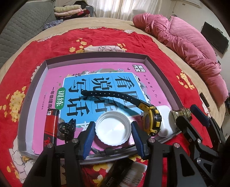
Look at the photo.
Q: From this vantage point, how far off is the white plastic lid at column 113, row 128, in millimetres? Answer in JSON.
A: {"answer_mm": 119}
Q: In this image, is the white case at column 165, row 122 over 80mm away from the camera? Answer in JSON.
A: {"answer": true}
Q: Estimate how far the white plastic lid at column 113, row 128 lies from the red lighter at column 51, row 123 in the physical scene. Answer in millimetres. Answer in JSON.
A: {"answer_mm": 96}
Q: Please compute the straight-line distance between the white case at column 165, row 122 and the spot at pixel column 114, row 90. Answer in millimetres. Answer in JSON.
A: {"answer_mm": 112}
Q: How much is the distance from the spot at pixel column 141, row 74 to the shallow grey box at column 47, row 63, in millimetres? Answer in JSON.
A: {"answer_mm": 259}
Q: Distance of the red lighter at column 51, row 123 from camera < 50mm? Answer in JSON.
A: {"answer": false}
Q: how far apart the black hair clip at column 67, row 126 and the spot at pixel column 129, row 26
Answer in millimetres. Answer in JSON.
A: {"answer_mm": 1030}
Q: Check: the spot at pixel column 94, row 79 nearer than 420mm to camera? Answer in JSON.
A: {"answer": true}
